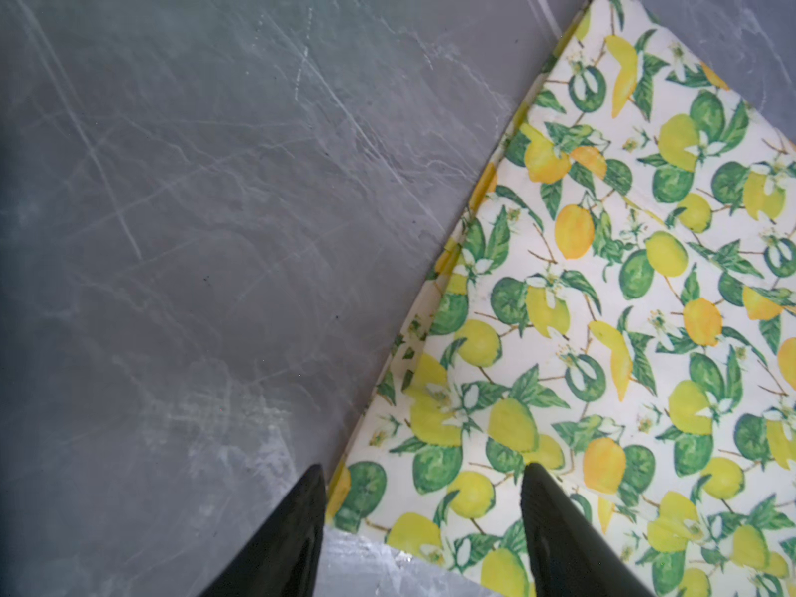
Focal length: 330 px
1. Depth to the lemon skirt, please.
157 millimetres
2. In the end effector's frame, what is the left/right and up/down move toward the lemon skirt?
right by 109 millimetres and up by 3 millimetres
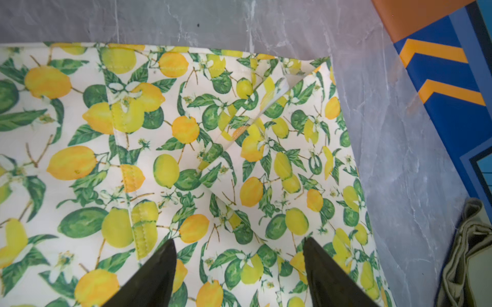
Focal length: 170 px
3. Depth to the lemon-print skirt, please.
155 millimetres
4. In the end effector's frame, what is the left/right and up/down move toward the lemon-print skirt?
left by 45 millimetres and up by 21 millimetres
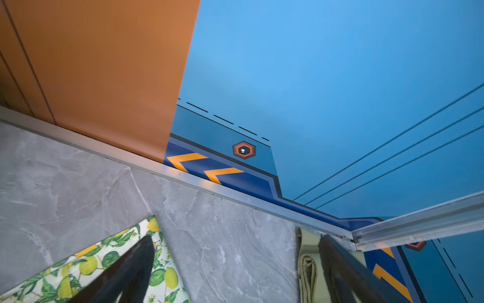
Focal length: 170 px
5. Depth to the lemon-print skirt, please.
210 millimetres
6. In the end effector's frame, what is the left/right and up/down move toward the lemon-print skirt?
left by 216 millimetres and down by 143 millimetres
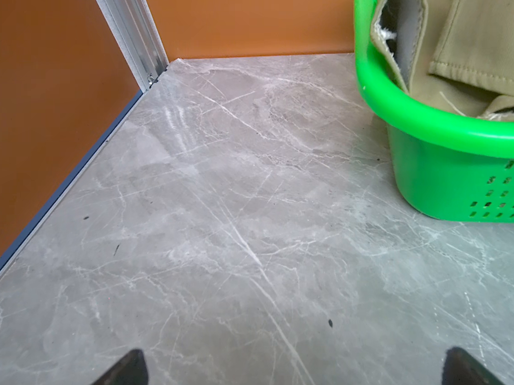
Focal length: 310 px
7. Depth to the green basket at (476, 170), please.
156 millimetres
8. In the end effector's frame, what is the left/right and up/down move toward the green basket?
right by 91 millimetres and up by 26 millimetres
